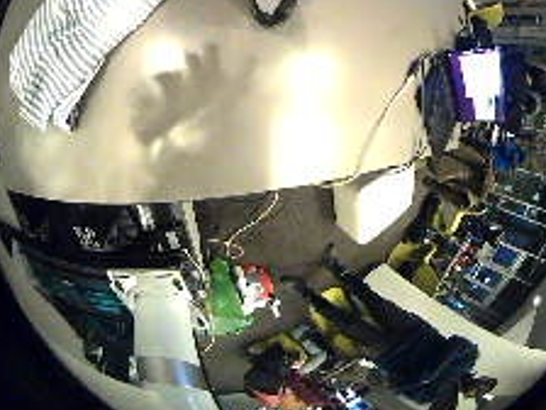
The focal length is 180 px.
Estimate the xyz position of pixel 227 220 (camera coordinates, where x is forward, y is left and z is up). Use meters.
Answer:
(1.160, 0.273, -0.104)

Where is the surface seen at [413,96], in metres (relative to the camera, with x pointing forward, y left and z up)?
(0.352, -0.390, 0.274)

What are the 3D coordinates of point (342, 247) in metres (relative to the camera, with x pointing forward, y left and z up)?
(1.761, -0.647, -0.443)

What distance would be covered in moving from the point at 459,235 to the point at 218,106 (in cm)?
439.2

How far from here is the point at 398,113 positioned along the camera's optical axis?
0.358 m

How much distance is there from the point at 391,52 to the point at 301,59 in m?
0.259

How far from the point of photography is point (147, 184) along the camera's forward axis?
0.255 meters

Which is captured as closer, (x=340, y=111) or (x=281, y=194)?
(x=340, y=111)

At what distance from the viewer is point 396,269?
2.509 meters

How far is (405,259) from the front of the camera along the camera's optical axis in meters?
2.420

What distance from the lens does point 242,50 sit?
7.83 inches

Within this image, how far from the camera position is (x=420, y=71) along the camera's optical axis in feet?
1.054

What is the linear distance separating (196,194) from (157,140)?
0.323 ft

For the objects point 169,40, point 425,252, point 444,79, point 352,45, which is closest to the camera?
point 169,40

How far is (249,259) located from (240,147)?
4.016 ft

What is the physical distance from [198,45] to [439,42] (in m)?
0.772

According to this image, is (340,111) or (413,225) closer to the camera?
(340,111)

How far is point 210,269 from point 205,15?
50.76 inches

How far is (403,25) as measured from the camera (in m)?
0.233

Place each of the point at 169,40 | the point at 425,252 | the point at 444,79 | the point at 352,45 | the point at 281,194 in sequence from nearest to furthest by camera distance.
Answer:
1. the point at 169,40
2. the point at 352,45
3. the point at 444,79
4. the point at 281,194
5. the point at 425,252

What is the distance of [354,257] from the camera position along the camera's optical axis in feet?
6.460

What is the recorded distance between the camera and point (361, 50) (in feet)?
0.805

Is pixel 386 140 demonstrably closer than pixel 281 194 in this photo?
Yes
